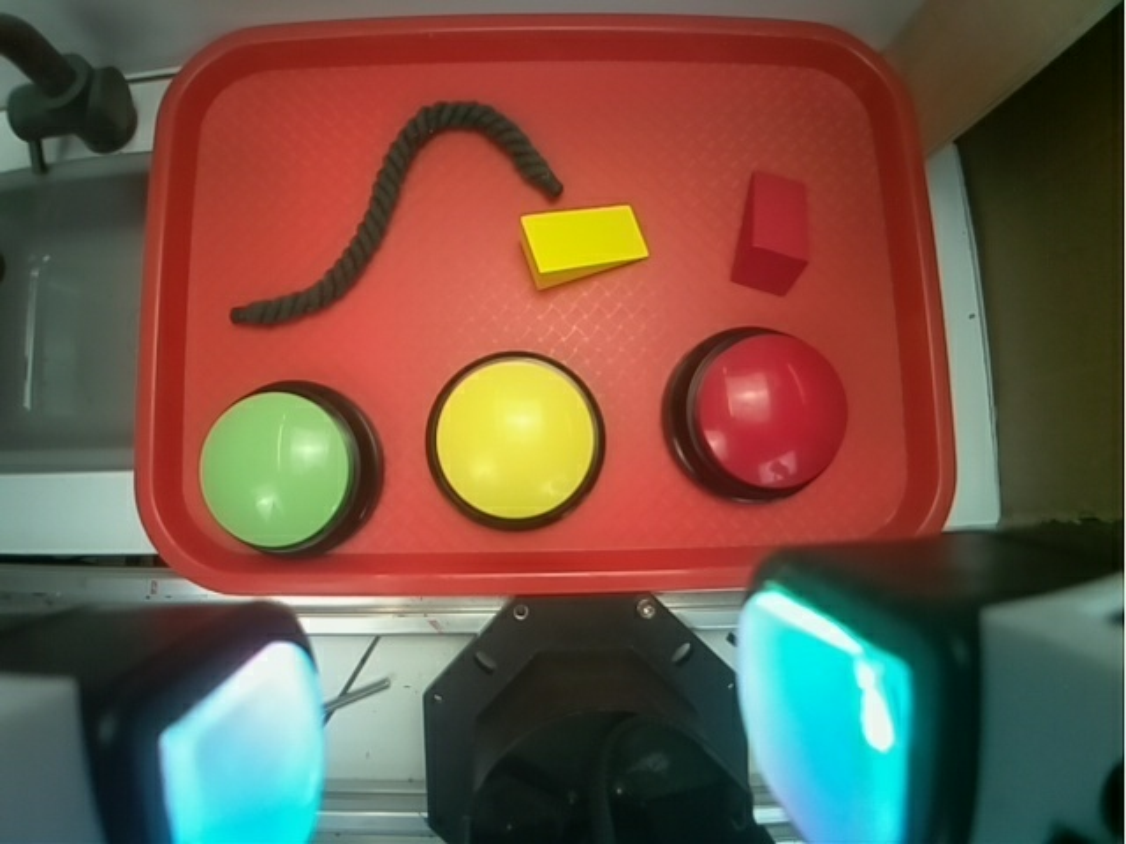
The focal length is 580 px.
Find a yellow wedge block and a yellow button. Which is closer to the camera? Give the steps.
Yellow wedge block: at (584, 243), depth ~ 28.6 cm
Yellow button: at (516, 438), depth ~ 25.8 cm
Comparison: 25.8 < 28.6
Closer: yellow button
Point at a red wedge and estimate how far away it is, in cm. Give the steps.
Position in the image: (773, 232)
Endpoints: (742, 227), (807, 241)
Size in pixels = sqrt((807 - 742)**2 + (241 - 227)**2) = 66 px
Real size ~ 3.3 cm
Depth = focal length * real size / size in pixels = 580 * 3.3 / 66 = 29.0 cm
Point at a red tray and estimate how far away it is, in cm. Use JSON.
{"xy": [878, 352], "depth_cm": 30.1}
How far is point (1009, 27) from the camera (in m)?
0.219
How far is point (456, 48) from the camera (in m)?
0.305
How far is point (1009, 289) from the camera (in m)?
0.293
